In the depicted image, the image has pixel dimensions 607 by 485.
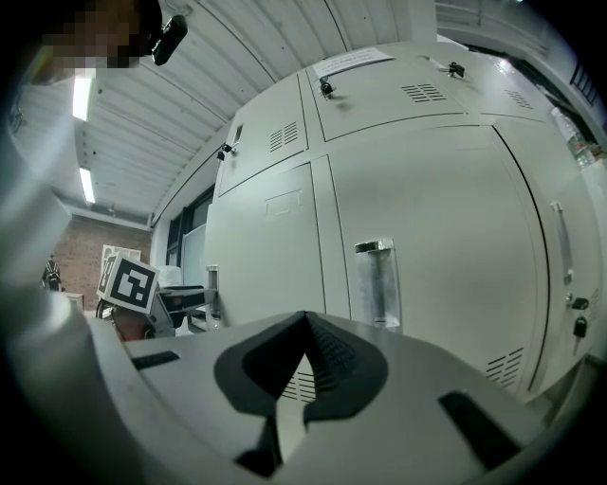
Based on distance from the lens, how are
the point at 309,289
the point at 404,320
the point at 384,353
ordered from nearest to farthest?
1. the point at 384,353
2. the point at 404,320
3. the point at 309,289

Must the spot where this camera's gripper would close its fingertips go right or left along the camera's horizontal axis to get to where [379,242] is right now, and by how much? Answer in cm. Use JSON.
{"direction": "right", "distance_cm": 9.2}

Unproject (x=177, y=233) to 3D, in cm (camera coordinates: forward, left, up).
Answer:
(246.8, 274.5, 20.9)

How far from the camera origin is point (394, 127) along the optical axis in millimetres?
160

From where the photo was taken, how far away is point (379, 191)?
16.1 centimetres

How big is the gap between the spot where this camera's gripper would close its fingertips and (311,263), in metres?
0.087

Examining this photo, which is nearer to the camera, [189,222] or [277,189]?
[277,189]

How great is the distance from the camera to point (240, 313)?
0.237 m

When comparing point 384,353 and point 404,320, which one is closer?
point 384,353

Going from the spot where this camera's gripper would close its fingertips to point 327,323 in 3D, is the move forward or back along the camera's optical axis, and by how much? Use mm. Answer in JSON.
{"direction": "back", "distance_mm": 23}

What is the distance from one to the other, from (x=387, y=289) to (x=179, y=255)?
3.192 m

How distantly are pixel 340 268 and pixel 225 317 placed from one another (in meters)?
0.259

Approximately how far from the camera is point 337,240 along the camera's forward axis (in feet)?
0.583

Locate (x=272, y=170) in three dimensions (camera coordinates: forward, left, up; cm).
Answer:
(25.3, 6.3, 14.1)

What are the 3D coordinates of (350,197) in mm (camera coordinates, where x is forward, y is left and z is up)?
(178, -58, 60)

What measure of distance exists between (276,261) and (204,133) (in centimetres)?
222.0

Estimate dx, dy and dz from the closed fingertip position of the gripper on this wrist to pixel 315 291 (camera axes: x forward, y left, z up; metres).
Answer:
(0.074, -0.019, -0.010)

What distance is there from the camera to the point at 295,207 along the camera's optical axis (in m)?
0.215

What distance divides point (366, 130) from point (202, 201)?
9.526 feet

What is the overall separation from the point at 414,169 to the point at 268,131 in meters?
0.324

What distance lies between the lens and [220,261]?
284mm

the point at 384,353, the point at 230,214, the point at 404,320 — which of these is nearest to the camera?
the point at 384,353

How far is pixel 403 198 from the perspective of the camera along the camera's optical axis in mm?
147

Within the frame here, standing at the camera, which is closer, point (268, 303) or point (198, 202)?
point (268, 303)

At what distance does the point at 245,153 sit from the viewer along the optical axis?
0.315 metres

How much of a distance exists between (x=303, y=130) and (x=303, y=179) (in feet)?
0.399

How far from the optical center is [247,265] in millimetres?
244
